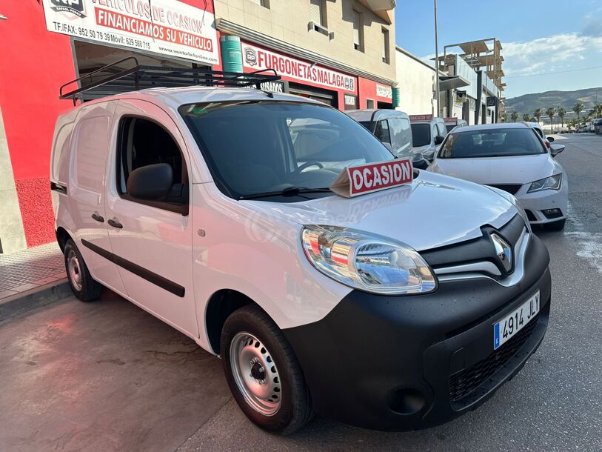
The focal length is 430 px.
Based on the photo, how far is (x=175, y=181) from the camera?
8.98ft

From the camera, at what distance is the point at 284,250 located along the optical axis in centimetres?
184

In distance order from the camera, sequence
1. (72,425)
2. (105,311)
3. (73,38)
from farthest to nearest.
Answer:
(73,38), (105,311), (72,425)

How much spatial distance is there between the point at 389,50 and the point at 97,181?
2025cm

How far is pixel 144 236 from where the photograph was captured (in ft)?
8.91

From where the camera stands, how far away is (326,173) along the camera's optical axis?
2730mm

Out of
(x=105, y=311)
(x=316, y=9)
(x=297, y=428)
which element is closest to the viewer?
(x=297, y=428)

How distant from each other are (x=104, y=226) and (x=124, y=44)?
5393 millimetres

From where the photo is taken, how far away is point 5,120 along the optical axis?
5758 mm

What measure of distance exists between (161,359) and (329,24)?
14.3 metres

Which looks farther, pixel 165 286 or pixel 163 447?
pixel 165 286

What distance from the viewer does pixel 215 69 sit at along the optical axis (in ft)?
31.3

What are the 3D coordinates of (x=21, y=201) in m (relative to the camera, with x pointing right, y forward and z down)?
(-3.90, 6.00, -0.35)

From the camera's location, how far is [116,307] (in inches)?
160

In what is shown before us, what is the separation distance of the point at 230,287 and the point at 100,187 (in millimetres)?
1731

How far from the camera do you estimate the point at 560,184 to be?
5246 mm

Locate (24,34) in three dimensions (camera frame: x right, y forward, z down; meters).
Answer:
(-3.80, 5.88, -2.62)

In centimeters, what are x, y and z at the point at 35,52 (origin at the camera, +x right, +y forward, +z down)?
(-374, 604, -244)

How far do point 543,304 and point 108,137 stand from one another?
3.05m

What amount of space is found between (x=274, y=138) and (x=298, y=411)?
65.0 inches

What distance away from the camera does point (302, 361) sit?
1.82 m

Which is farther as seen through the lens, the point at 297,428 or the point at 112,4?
the point at 112,4

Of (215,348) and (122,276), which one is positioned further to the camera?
(122,276)
